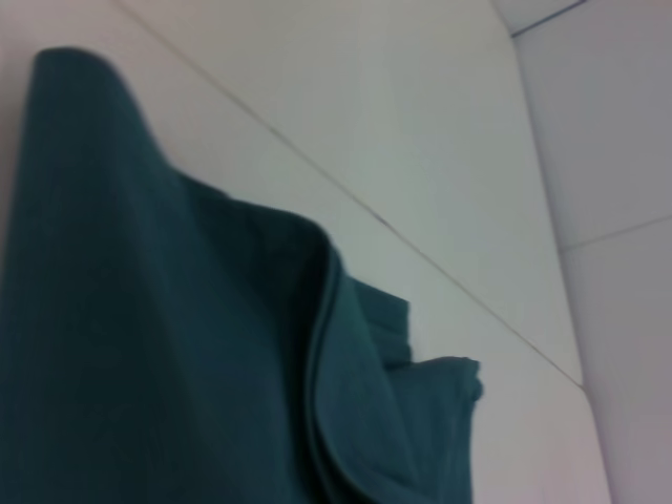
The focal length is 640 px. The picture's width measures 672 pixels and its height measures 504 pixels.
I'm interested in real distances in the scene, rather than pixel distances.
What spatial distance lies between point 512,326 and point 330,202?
0.970 ft

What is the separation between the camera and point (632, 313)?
2.514 ft

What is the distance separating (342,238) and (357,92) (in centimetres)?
13.4

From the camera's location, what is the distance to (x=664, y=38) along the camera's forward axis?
0.857m

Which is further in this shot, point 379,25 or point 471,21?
point 471,21

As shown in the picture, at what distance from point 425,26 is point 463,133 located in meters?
0.113

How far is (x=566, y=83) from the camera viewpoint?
92.7 centimetres

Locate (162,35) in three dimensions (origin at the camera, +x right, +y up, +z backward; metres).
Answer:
(-0.075, 0.100, -0.291)

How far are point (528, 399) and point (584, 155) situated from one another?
43.5 centimetres

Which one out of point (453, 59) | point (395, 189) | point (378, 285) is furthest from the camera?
point (453, 59)

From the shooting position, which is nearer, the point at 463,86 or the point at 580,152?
the point at 463,86

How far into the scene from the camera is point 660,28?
86.4 cm

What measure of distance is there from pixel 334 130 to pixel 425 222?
0.123 m

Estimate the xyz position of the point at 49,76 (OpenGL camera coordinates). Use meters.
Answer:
(-0.092, 0.060, -0.213)

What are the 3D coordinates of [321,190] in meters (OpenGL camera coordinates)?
(-0.004, 0.038, -0.371)

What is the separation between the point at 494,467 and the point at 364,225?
8.04 inches

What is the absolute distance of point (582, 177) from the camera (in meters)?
0.864

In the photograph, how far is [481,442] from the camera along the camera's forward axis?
0.455m

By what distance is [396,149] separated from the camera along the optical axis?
484mm

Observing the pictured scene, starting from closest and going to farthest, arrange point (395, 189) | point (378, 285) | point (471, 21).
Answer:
point (378, 285)
point (395, 189)
point (471, 21)

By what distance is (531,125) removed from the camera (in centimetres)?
93.8

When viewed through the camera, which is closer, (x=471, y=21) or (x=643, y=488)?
(x=643, y=488)

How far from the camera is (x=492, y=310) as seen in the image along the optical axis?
56.2cm
